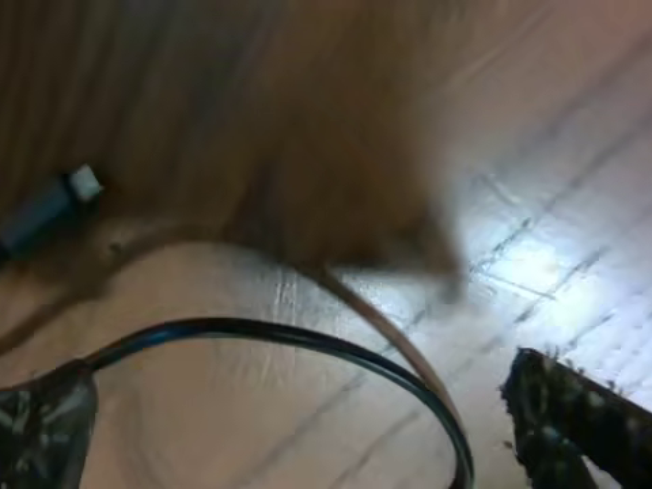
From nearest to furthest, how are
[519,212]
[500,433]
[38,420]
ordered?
[38,420], [519,212], [500,433]

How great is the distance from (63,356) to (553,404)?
121mm

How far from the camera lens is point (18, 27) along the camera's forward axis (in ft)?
0.283

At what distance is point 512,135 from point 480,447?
89mm

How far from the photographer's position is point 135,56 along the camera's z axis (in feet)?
0.292

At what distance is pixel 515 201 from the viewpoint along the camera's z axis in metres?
0.102

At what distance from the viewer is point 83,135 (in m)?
0.095

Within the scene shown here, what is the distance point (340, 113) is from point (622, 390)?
4.12 inches

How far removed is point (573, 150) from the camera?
0.098 m

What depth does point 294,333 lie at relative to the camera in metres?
0.115

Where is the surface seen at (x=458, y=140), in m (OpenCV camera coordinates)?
(0.028, -0.022, 0.097)

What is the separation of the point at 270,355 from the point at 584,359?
8.1 cm

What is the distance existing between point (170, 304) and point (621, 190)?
0.359 ft

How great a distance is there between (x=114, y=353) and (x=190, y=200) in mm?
51

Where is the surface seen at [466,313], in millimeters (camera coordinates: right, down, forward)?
(35, 17, 113)

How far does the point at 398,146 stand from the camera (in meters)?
0.097

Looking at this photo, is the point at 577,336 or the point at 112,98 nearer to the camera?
the point at 112,98

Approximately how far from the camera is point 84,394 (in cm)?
9.1

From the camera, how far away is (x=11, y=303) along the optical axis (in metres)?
0.112

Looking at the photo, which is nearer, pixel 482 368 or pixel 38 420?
pixel 38 420

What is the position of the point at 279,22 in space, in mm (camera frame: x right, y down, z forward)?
(-9, -45, 87)

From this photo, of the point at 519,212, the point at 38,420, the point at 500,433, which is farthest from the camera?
the point at 500,433
